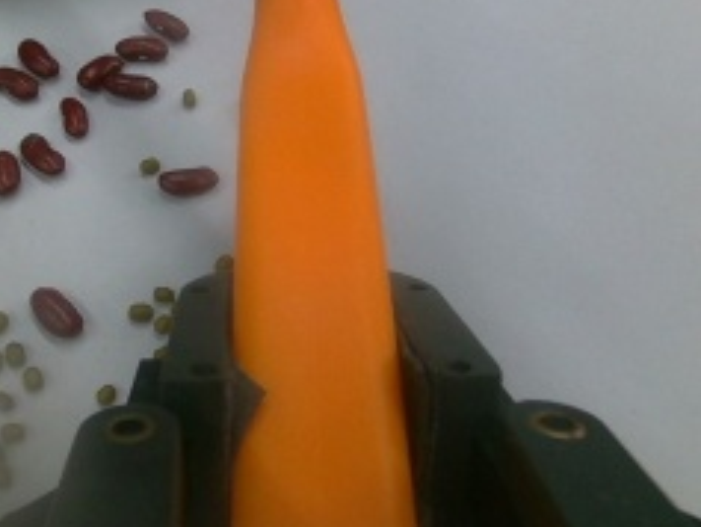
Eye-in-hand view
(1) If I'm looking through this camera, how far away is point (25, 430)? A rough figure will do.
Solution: 129 millimetres
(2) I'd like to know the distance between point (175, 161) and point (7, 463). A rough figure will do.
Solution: 92 millimetres
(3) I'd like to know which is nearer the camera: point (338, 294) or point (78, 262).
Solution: point (338, 294)
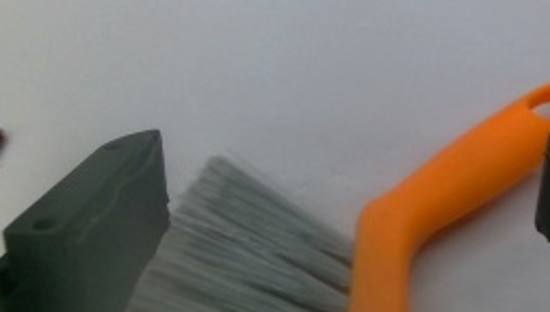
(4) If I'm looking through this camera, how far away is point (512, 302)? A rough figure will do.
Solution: 137 millimetres
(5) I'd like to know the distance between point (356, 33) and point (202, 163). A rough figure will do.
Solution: 103 millimetres
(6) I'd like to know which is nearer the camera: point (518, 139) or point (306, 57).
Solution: point (518, 139)
